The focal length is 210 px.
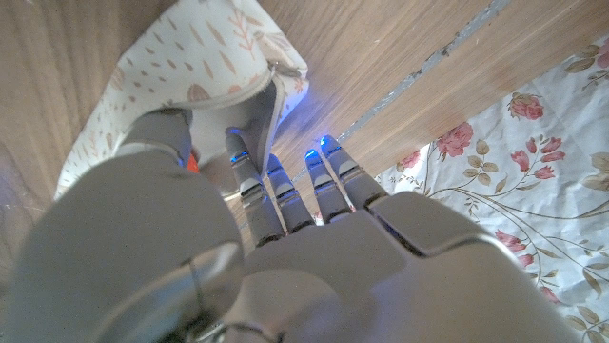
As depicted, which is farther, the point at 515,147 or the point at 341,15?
the point at 515,147

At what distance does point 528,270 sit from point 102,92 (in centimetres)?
52.5

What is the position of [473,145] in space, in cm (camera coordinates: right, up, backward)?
(30.4, 5.0, -37.3)

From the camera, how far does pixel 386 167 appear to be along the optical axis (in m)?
0.47

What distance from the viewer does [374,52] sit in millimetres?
158

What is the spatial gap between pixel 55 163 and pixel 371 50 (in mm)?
224

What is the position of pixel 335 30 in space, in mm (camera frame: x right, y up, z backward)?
(22, 82, -130)

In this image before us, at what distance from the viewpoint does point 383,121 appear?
26.4 cm

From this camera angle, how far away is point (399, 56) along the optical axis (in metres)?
0.17

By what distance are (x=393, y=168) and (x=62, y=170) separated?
1.646 feet

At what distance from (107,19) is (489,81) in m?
0.37

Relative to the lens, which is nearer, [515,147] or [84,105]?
[84,105]

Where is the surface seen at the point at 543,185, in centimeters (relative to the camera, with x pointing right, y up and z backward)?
(35.2, -1.2, -30.7)

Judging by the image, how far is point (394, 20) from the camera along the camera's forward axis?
139 millimetres

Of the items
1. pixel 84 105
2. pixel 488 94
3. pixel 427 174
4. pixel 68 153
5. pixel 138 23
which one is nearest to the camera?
pixel 138 23

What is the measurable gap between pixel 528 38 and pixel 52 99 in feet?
1.25

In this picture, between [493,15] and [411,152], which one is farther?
[411,152]

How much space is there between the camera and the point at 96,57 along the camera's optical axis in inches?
3.81

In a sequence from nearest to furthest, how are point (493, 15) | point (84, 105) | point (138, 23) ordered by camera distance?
point (138, 23)
point (84, 105)
point (493, 15)

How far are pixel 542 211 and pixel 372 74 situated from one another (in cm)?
34.1

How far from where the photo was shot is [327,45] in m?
0.14

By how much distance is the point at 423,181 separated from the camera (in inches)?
17.22

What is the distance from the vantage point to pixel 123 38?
93 mm
